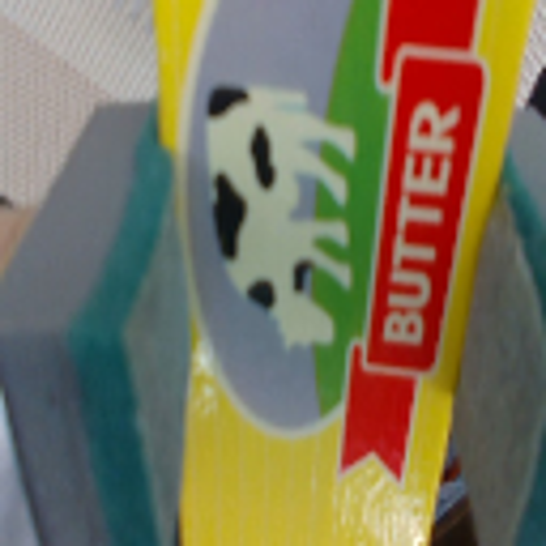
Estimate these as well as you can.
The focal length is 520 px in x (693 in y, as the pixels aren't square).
| distance camera to point (53, 53) | 18.2 centimeters |
